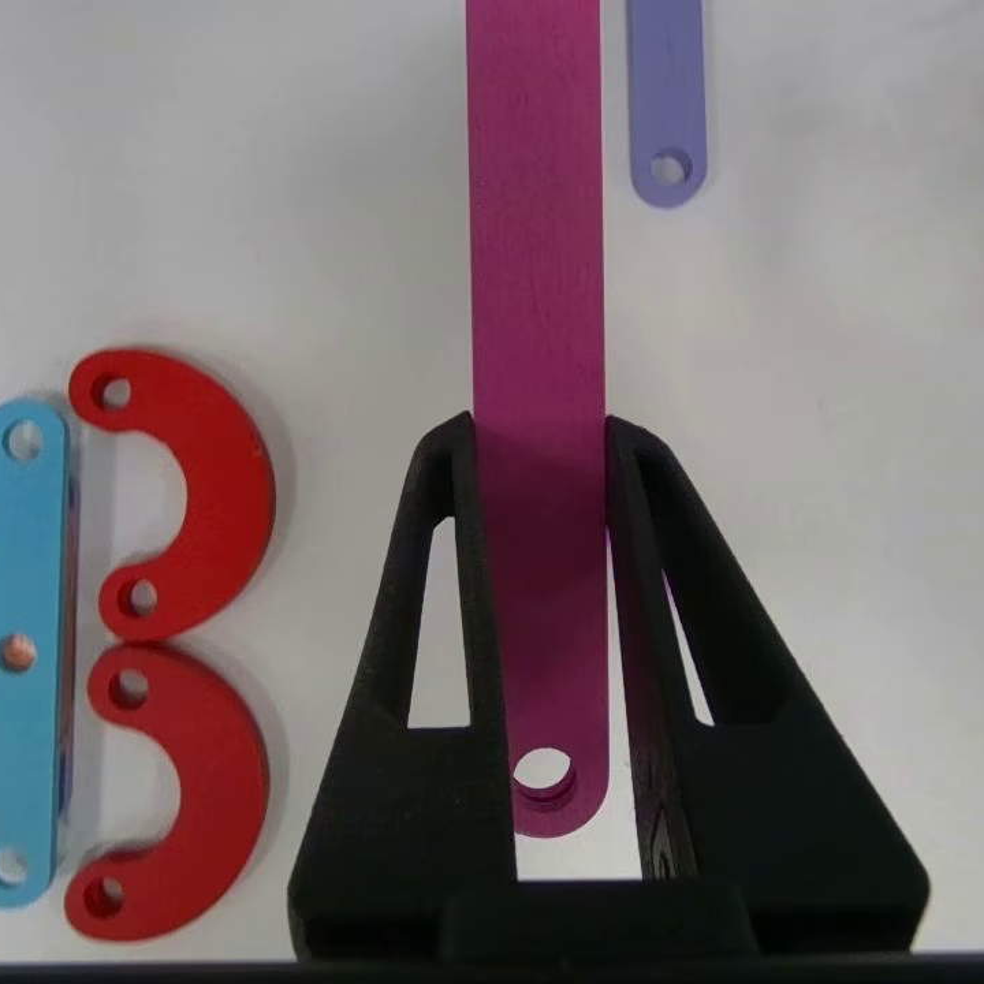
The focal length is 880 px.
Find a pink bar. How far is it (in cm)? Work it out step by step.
Location: (537, 298)
Edges: (476, 418), (604, 416)
Size in the image = √((604 - 476)² + (418 - 416)²) = 128 px
Real size ≈ 1.8 cm
Depth = focal length × real size / size in the image = 880 × 1.8 / 128 = 12.4 cm
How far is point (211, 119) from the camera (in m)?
0.227
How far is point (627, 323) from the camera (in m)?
0.227
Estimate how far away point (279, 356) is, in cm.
22.5
